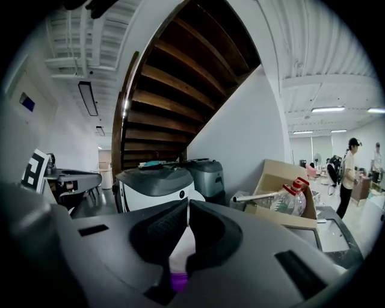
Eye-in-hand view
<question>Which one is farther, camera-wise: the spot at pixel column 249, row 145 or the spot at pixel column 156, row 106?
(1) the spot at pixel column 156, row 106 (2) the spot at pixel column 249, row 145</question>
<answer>(2) the spot at pixel column 249, row 145</answer>
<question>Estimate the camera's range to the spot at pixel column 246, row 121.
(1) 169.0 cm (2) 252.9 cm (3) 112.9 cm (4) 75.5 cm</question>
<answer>(3) 112.9 cm</answer>
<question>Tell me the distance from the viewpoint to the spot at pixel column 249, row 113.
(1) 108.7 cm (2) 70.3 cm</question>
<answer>(1) 108.7 cm</answer>
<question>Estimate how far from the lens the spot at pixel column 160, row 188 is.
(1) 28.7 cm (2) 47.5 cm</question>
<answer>(2) 47.5 cm</answer>
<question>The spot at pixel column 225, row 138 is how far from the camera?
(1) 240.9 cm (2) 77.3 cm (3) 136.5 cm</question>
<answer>(3) 136.5 cm</answer>
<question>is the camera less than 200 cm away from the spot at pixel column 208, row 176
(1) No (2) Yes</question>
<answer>(2) Yes</answer>
